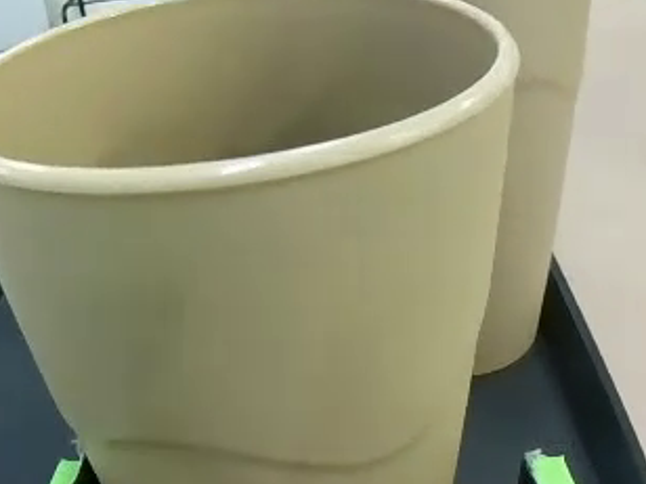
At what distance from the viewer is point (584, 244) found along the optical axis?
345mm

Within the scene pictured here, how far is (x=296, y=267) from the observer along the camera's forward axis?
8.2 cm

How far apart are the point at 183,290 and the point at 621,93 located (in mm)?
486

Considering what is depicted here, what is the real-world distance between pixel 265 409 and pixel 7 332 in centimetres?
25.9

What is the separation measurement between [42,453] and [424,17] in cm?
20.6

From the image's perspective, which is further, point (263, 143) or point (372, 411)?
point (263, 143)

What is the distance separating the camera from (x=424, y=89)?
13.6 centimetres

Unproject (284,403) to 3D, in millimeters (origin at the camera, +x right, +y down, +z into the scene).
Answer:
(-5, 20, 94)

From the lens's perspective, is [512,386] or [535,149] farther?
[512,386]

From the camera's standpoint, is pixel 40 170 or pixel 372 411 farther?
pixel 372 411

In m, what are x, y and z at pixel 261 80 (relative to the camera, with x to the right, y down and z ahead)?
(-0.012, -0.033, 0.152)

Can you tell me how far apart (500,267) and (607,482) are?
3.07 inches

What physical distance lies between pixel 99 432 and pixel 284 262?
4.7 cm

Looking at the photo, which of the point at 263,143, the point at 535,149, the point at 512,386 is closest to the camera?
the point at 263,143

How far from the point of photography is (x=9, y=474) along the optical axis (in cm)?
24.5

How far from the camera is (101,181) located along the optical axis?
0.250 feet

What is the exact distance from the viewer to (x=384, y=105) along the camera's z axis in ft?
0.477

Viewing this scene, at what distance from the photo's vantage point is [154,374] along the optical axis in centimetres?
9.2

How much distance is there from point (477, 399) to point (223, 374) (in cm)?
19.0

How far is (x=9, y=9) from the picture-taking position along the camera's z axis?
11.942 ft

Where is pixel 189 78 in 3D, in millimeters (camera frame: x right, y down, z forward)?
(-27, -33, 150)

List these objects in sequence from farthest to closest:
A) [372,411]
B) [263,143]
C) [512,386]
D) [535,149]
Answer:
[512,386], [535,149], [263,143], [372,411]

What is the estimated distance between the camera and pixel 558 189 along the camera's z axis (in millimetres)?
244
